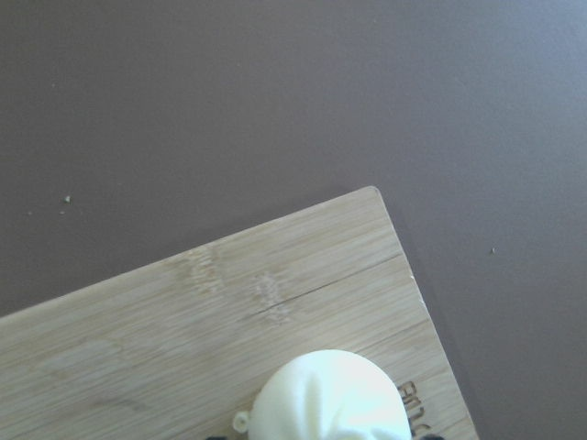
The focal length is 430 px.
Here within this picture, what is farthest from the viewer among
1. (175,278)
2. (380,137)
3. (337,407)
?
(380,137)

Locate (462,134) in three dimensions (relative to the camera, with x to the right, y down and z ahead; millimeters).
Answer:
(89, -47, 226)

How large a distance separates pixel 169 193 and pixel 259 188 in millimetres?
40

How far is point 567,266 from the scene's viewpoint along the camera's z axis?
0.227 m

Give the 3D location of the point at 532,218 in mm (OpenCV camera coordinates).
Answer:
(127, -2, 227)

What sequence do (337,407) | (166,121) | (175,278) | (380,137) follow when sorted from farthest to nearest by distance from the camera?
1. (380,137)
2. (166,121)
3. (175,278)
4. (337,407)

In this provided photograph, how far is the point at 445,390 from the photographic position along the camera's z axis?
18.5cm

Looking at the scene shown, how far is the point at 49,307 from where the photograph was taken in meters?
0.158

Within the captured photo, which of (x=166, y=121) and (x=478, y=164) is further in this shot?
(x=478, y=164)

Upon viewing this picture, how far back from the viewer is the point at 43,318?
157mm

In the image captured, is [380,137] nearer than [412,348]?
No

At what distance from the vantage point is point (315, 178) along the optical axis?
205 millimetres

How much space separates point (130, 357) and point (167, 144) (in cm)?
9.2

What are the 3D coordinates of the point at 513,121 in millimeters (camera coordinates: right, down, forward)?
(120, -55, 234)

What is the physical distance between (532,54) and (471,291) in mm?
142

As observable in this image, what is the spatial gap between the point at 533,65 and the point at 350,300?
17.7cm

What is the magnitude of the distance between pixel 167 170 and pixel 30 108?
0.063 m

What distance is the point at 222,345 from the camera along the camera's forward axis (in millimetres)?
168

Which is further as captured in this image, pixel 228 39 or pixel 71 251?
pixel 228 39

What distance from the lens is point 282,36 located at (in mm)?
213

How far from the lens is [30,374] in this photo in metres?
0.153

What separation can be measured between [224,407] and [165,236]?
74mm

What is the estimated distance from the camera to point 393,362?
181 millimetres
